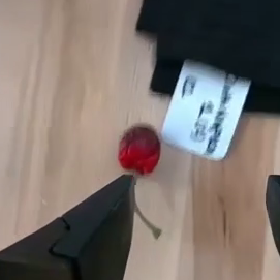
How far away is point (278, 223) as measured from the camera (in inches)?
3.65

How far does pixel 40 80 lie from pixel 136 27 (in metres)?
0.055

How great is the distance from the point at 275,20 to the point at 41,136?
13.4 cm

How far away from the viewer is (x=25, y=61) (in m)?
0.172

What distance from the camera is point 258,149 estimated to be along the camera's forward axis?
0.561 ft

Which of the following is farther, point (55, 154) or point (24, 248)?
point (55, 154)

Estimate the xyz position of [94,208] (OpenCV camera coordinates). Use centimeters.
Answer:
(-1.0, 1.6, 8.1)

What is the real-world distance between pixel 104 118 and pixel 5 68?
0.054 meters

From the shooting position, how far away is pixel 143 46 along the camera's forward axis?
174 millimetres

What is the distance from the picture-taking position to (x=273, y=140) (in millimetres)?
171

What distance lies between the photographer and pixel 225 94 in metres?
0.168

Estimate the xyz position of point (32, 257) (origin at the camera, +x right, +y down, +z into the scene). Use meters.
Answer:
(-0.018, 0.020, 0.059)

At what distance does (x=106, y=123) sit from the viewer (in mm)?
170

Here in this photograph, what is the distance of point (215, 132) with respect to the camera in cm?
16.8

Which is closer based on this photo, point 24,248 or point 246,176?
point 24,248

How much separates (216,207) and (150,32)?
0.312ft
